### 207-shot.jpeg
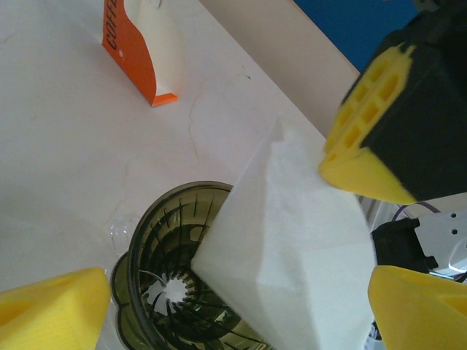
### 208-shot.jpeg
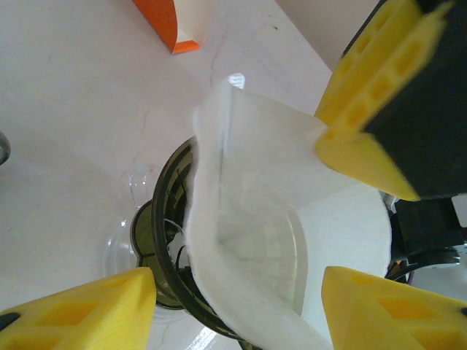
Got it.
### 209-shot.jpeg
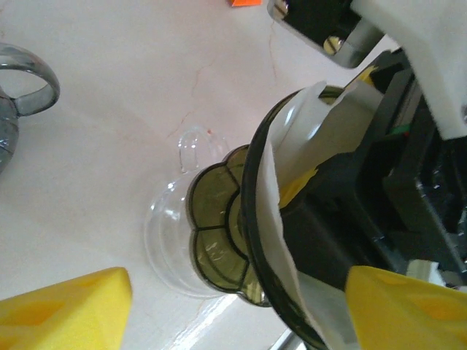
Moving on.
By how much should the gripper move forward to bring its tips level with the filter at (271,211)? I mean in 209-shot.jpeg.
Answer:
0.7 cm
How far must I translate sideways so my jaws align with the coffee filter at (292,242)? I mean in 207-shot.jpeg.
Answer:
right by 2.5 cm
